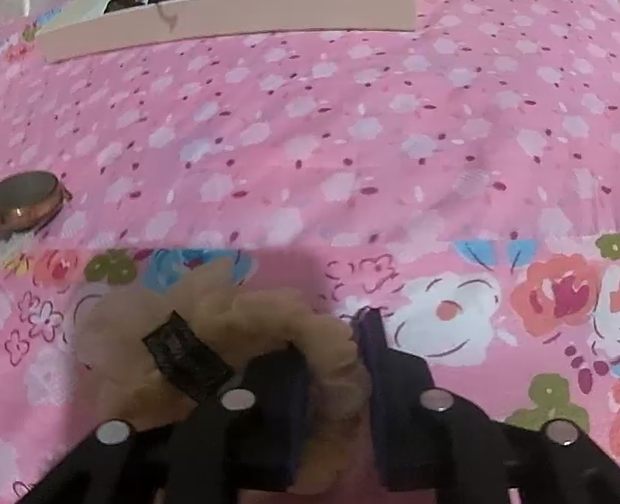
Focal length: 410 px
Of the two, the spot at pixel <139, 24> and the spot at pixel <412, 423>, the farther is the spot at pixel <139, 24>.
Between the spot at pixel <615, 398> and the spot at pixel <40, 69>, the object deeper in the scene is the spot at pixel <40, 69>.
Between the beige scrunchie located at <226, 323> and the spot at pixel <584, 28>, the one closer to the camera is the beige scrunchie located at <226, 323>.
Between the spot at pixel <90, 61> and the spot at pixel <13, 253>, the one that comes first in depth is the spot at pixel <13, 253>.
